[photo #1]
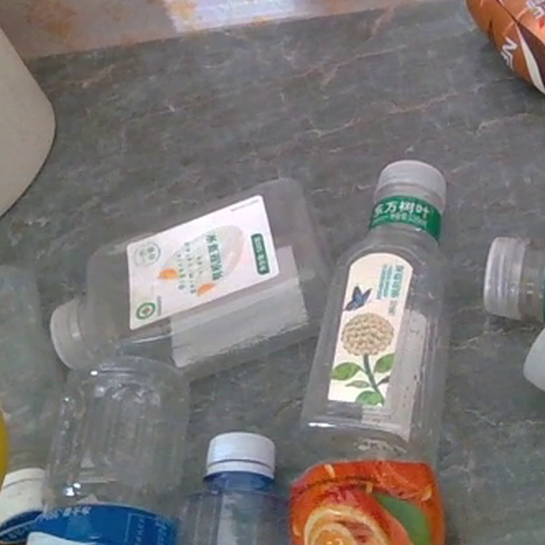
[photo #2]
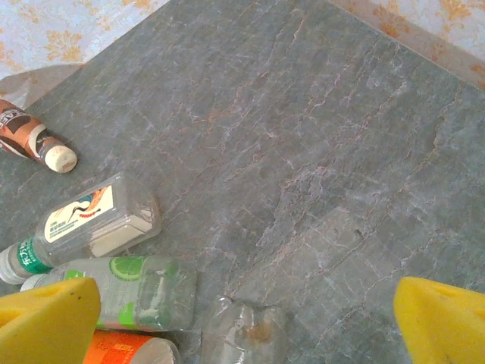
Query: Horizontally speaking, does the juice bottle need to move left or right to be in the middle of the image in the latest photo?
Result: right
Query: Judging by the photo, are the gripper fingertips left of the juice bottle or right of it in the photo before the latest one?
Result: left
